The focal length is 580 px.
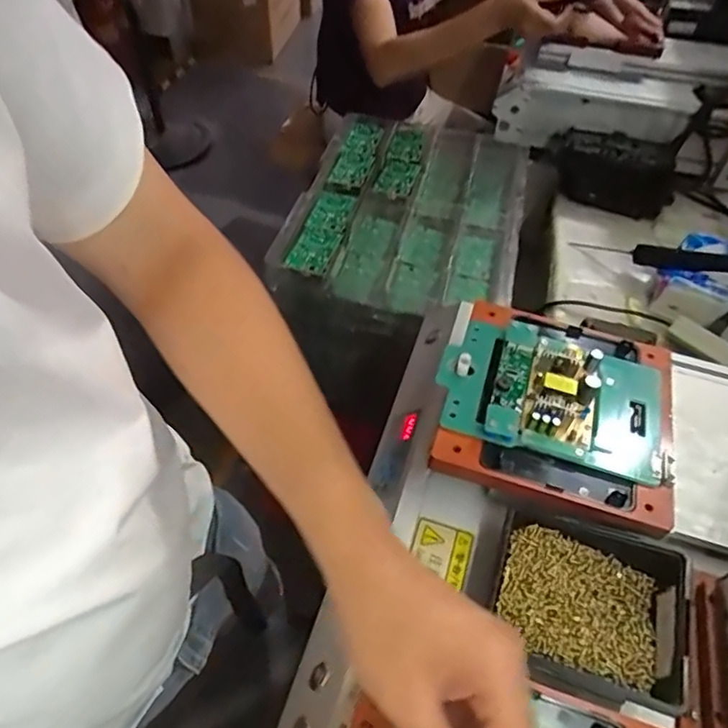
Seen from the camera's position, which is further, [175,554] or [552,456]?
[552,456]

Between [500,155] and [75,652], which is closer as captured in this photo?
[75,652]

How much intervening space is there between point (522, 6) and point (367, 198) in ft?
1.274

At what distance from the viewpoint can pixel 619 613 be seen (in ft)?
1.476

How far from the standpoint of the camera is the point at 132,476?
348 millimetres

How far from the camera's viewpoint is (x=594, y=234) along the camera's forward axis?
1002mm

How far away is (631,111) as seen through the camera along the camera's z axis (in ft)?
3.433

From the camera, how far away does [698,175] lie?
1.081m

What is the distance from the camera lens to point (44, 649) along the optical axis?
0.299 meters

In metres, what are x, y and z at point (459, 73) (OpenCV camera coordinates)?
(0.269, -0.820, 1.629)

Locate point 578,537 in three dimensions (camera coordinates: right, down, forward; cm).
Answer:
(17.5, 14.2, 47.0)

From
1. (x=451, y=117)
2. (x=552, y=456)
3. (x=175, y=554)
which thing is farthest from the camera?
(x=451, y=117)

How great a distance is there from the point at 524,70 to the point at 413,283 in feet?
1.905

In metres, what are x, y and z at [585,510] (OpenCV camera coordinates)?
(0.179, 0.118, 0.466)

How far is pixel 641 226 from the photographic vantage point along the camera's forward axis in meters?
1.050

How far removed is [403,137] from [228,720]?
122.5 centimetres

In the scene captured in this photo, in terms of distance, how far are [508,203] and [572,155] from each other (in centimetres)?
18.6

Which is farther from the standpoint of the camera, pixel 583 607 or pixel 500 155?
pixel 500 155

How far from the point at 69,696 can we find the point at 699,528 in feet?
1.598

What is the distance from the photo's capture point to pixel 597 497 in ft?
1.557

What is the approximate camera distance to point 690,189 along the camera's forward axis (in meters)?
1.089

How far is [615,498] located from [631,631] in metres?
0.099

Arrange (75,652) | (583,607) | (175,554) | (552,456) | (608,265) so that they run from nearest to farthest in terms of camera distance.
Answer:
(75,652)
(175,554)
(583,607)
(552,456)
(608,265)
